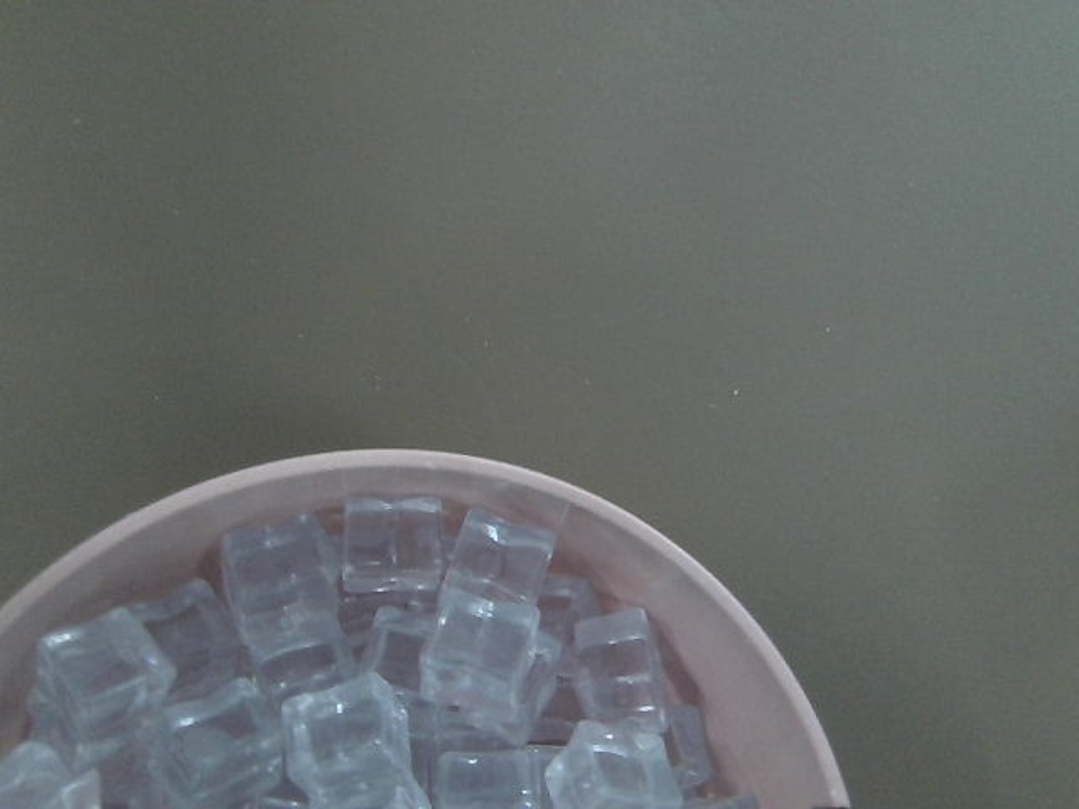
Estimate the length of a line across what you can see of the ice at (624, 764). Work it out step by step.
Physical size: about 3.1 cm
Opposite edges: (550, 764), (668, 764)
Size in pixels = 668 - 550 = 118 px
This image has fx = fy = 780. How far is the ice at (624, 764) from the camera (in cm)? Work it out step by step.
Depth = focal length * physical size / size in pixels = 780 * 3.1 / 118 = 20.5 cm
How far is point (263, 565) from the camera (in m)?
0.188
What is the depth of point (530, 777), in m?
0.196
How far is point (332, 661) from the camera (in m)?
0.195
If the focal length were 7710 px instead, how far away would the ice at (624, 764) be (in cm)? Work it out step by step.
Depth = focal length * physical size / size in pixels = 7710 * 3.1 / 118 = 202.6 cm
